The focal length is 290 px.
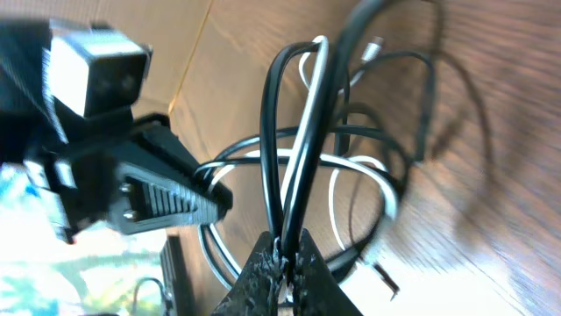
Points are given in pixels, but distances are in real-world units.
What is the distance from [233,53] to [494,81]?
0.441 meters

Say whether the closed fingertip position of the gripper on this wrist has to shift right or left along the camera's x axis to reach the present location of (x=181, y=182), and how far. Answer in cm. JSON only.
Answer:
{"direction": "left", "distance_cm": 6.1}

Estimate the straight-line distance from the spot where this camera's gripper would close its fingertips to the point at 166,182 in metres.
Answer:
0.107

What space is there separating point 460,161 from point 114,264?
124.9cm

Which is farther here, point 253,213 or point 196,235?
point 196,235

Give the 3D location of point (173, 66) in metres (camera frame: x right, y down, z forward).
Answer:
(-0.281, -0.244, 0.765)

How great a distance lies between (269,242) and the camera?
0.091 m

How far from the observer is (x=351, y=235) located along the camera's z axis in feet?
0.822

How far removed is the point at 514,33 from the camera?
178mm

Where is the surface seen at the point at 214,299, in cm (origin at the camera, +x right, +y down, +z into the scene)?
(-9.5, 21.4, 42.4)

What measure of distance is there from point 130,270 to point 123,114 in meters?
1.178

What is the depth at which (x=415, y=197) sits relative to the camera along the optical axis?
0.209 meters

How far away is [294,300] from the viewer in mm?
62

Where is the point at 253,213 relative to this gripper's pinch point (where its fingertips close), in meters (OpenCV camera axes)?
(-0.032, 0.041, 0.285)

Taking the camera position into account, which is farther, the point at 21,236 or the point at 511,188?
the point at 21,236

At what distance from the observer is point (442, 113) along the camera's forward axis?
0.205 metres

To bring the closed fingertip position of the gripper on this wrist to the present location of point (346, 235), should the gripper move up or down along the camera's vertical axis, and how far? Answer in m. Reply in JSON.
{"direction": "down", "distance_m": 0.036}

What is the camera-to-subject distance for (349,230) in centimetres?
25.2

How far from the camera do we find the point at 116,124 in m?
0.195

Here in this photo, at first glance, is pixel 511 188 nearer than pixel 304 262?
No

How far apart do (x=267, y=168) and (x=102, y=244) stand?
3.809ft

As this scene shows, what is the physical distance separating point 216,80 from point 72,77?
0.441 metres

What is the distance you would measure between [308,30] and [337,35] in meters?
0.059

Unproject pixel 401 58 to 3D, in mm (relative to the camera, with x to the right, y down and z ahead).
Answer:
(105, -83, 240)

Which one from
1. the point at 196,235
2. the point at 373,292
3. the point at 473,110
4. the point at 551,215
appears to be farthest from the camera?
the point at 196,235

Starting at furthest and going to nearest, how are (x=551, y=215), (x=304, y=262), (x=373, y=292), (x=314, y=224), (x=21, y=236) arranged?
(x=21, y=236) > (x=314, y=224) > (x=373, y=292) > (x=551, y=215) > (x=304, y=262)

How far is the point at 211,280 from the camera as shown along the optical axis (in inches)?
17.44
